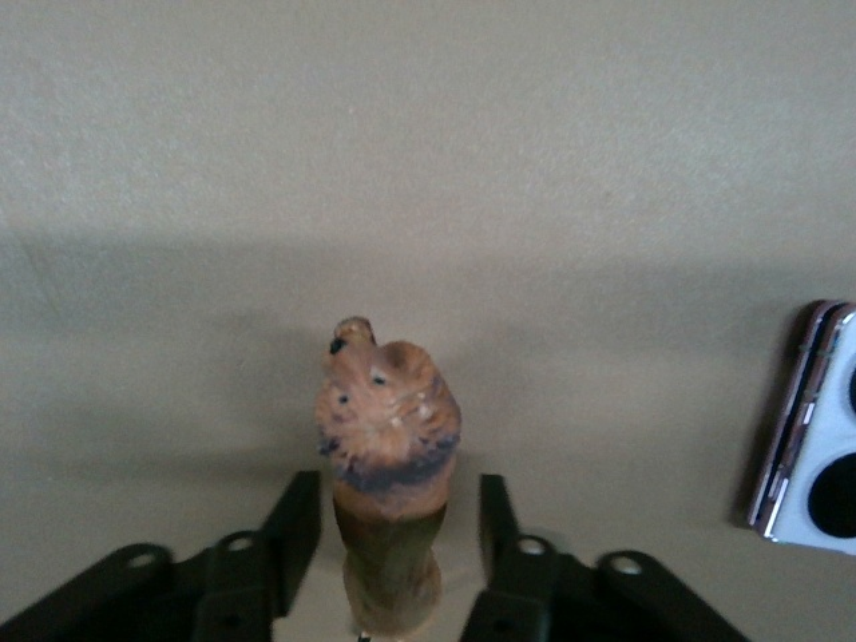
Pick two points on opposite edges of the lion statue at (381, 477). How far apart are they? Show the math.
True span ≈ 2.9 cm
Opposite edges: (330, 471), (449, 486)
Span in pixels = sqrt((449 - 330)^2 + (486 - 471)^2) = 120 px
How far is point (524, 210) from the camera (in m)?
0.163
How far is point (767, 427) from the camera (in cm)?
18.0
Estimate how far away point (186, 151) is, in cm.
15.5
